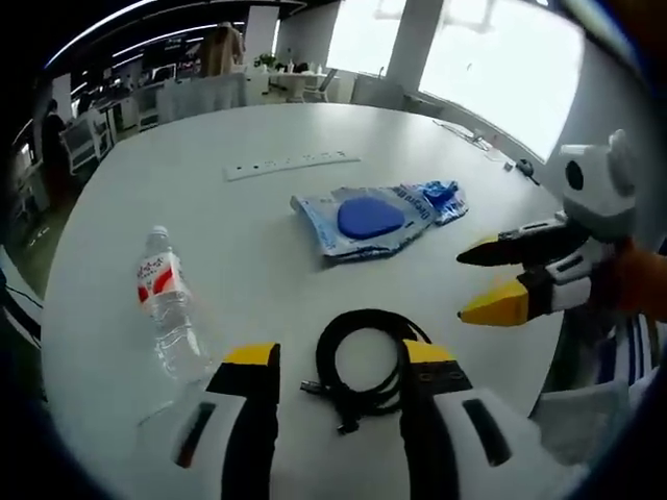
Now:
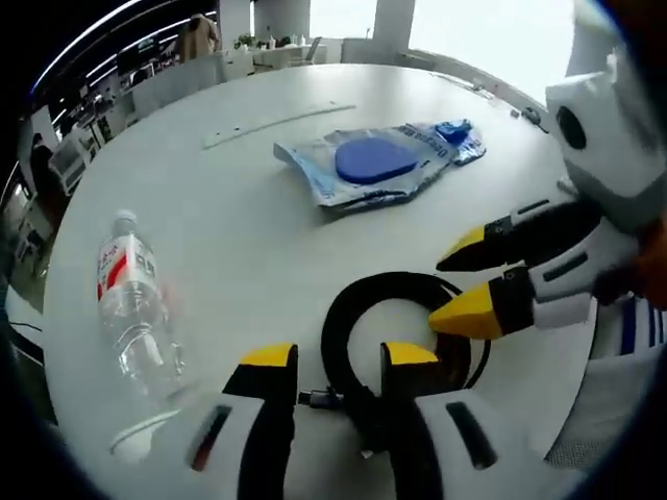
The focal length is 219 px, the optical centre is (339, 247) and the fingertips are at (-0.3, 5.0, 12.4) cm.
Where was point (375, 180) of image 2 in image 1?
[367, 237]
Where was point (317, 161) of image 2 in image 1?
[324, 215]
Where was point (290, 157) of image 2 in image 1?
[303, 209]
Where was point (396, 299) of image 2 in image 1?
[374, 329]
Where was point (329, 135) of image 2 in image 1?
[336, 191]
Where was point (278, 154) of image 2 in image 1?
[293, 205]
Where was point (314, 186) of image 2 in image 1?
[320, 239]
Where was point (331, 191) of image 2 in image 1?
[333, 243]
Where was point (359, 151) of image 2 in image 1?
[357, 209]
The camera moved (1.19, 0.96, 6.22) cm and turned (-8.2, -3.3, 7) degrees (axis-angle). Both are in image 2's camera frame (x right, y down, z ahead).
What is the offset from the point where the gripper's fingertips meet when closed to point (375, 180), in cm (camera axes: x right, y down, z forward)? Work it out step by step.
In image 1: (367, 237)
Lens distortion: too large to triangulate
Estimated depth ≈ 22.0 cm
Right of the camera ≈ 3.8 cm
Down from the camera ≈ -7.0 cm
From the fingertips = (right, down, depth) − fingertips = (3.8, -7.0, 22.0) − (-0.3, 5.0, 12.4) = (4.1, -12.0, 9.6) cm
Is that point where the fingertips would close? no
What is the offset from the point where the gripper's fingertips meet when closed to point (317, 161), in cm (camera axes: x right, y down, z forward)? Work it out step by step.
In image 1: (324, 215)
Lens distortion: too large to triangulate
Estimated depth ≈ 22.5 cm
Right of the camera ≈ -2.4 cm
Down from the camera ≈ -9.3 cm
From the fingertips = (right, down, depth) − fingertips = (-2.4, -9.3, 22.5) − (-0.3, 5.0, 12.4) = (-2.1, -14.3, 10.1) cm
Is that point where the fingertips would close? no
